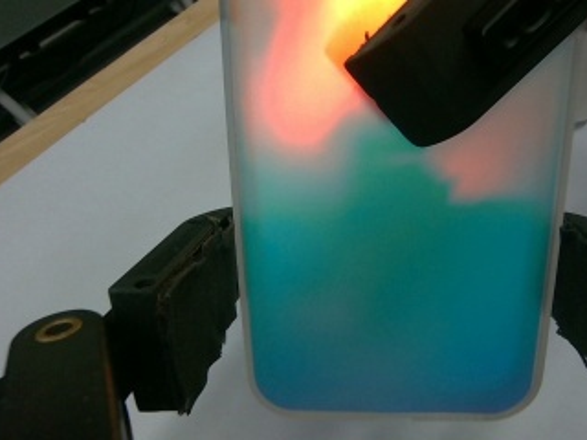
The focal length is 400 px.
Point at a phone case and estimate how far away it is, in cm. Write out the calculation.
Pixel: (397, 246)
Edge pixels: (233, 208), (560, 208)
Apparent size = 560 - 233 = 327 px
True size ≈ 6.7 cm
Depth = focal length · true size / apparent size = 400 · 6.7 / 327 = 8.2 cm
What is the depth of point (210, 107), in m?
0.331
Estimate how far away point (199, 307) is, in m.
0.075
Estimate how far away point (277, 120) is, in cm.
7.8
